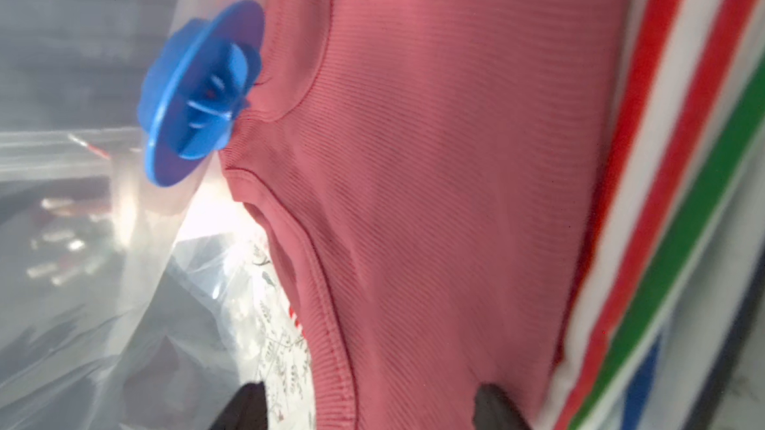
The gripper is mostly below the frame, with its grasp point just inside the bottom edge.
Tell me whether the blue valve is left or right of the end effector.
Left.
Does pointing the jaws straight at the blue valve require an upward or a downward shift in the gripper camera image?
Up.
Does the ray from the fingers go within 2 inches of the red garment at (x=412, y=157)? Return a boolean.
True
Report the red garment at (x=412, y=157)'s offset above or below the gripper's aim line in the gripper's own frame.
Up by 1.3 inches.
